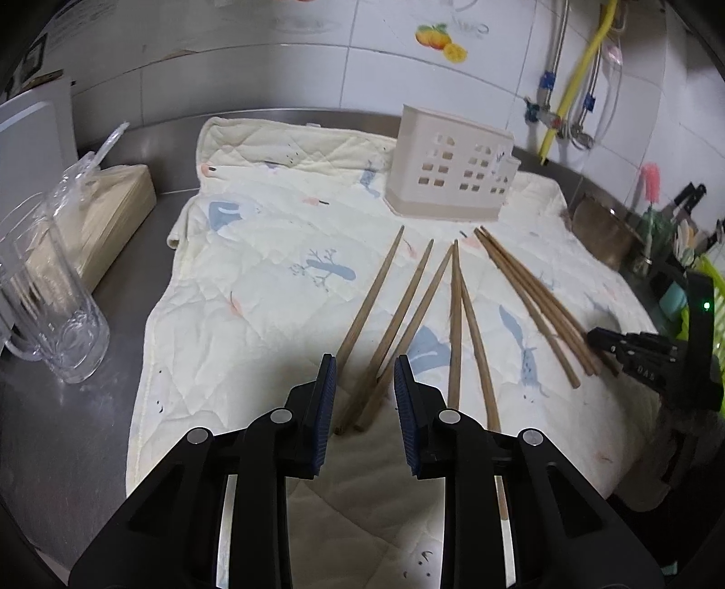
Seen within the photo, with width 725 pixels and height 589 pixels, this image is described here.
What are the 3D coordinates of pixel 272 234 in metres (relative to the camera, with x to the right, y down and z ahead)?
(-0.098, -0.061, 0.279)

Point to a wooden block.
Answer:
(109, 213)

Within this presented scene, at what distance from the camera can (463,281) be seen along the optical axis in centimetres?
27.3

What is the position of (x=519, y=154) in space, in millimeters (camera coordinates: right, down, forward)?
(320, -287, 463)

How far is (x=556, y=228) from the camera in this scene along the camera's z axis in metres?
0.461

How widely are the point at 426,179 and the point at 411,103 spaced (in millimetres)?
181

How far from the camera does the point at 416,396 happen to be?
87 millimetres

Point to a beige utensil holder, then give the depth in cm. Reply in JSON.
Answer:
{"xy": [449, 168], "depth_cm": 31.7}

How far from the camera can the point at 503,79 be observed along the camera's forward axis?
36.1 centimetres

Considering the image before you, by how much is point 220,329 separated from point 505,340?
23.4cm

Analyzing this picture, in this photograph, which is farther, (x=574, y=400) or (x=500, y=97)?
(x=500, y=97)

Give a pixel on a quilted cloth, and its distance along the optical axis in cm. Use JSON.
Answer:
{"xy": [272, 254], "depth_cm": 25.8}

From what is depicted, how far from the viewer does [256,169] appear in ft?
1.169

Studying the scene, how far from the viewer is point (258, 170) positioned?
356mm

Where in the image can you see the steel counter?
(68,431)

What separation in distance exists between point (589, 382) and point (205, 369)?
33.0 centimetres

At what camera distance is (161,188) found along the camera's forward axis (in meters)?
0.341

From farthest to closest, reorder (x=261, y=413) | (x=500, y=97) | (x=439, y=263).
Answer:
(x=500, y=97), (x=439, y=263), (x=261, y=413)

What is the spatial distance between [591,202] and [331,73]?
0.518 metres

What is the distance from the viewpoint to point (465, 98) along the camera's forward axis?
15.29 inches

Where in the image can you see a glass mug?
(50, 290)

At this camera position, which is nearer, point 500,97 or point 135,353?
point 135,353
